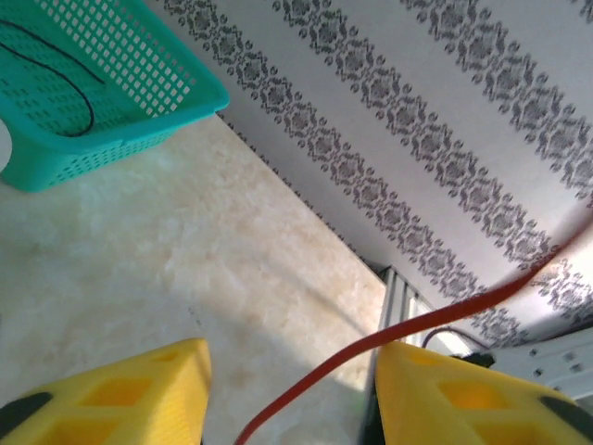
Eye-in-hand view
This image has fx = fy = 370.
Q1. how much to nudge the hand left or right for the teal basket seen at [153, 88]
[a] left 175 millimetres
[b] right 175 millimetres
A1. [a]

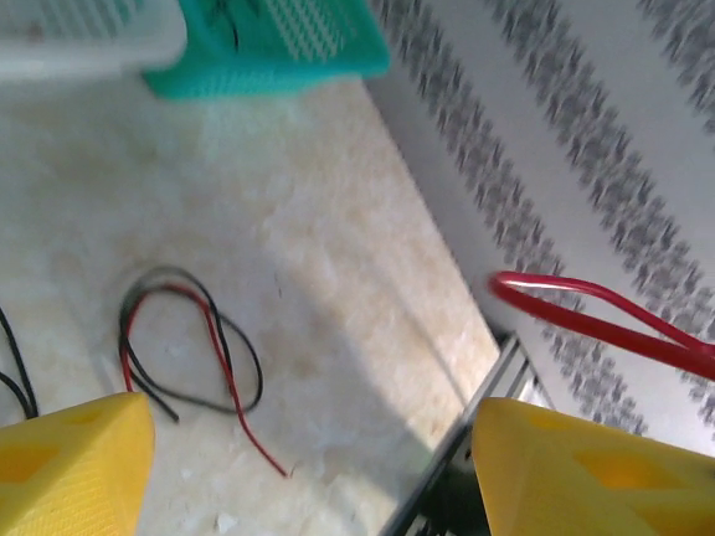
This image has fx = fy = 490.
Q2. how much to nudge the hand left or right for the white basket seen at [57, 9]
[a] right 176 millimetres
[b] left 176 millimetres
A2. [b]

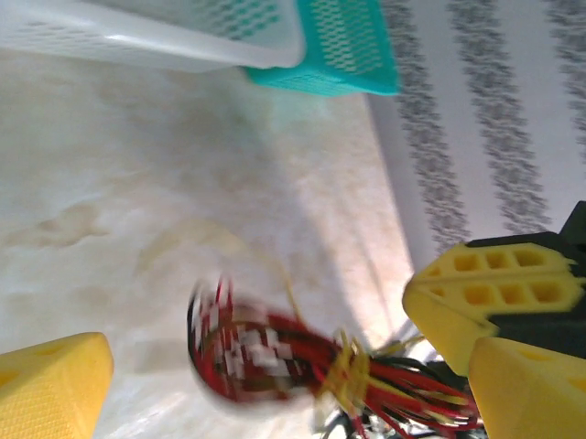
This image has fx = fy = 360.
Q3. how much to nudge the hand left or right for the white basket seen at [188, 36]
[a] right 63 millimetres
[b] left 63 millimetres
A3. [b]

